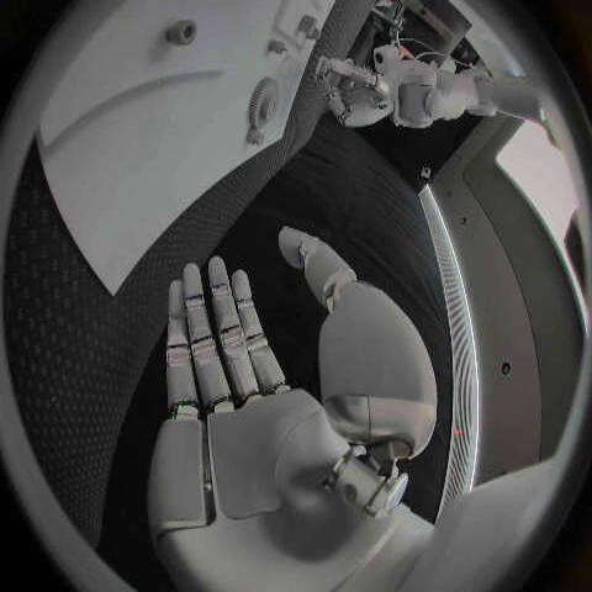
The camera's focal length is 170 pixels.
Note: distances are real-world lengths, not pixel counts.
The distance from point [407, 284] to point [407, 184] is 1.85 meters.
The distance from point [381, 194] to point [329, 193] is 0.78 meters.
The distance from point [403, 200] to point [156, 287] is 2.43 meters.
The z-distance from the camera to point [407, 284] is 1.16 meters.
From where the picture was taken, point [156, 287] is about 0.16 meters away.
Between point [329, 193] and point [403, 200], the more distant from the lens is point [403, 200].
